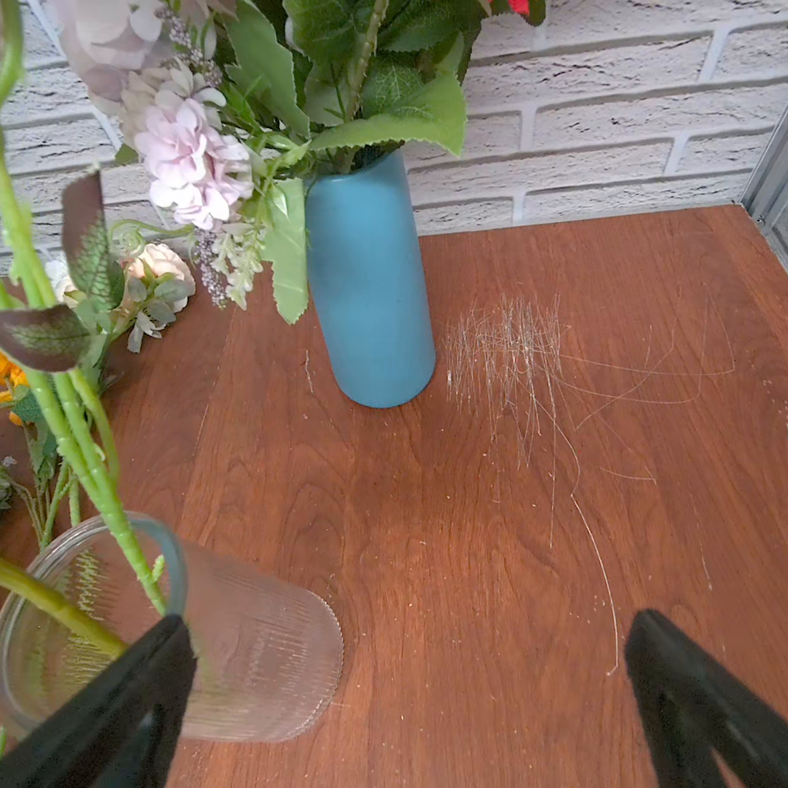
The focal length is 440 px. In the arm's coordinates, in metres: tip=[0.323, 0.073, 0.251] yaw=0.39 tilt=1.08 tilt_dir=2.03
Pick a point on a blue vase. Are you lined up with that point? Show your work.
Blue vase: pixel (370, 293)
Spot straight below the gripper: (450, 687)
Gap right in the image ~ -0.037 m
Gap up in the image ~ 0.211 m
Image right, in the arm's axes = (cos(yaw), sin(yaw)) = (cos(0.39), sin(0.39)) = (0.925, 0.380)
Image up, in the arm's axes = (-sin(yaw), cos(yaw)) = (-0.380, 0.925)
Move = gap right * image right + gap up * image up = -0.037 * (0.925, 0.380) + 0.211 * (-0.380, 0.925) = (-0.114, 0.181) m
Target = tip + move = (0.323, 0.073) + (-0.114, 0.181) = (0.209, 0.254) m
Length of the move = sqrt((-0.114)**2 + 0.181**2) = 0.214 m
Lined up (within 0.02 m)? 0.214 >= 0.02, so no
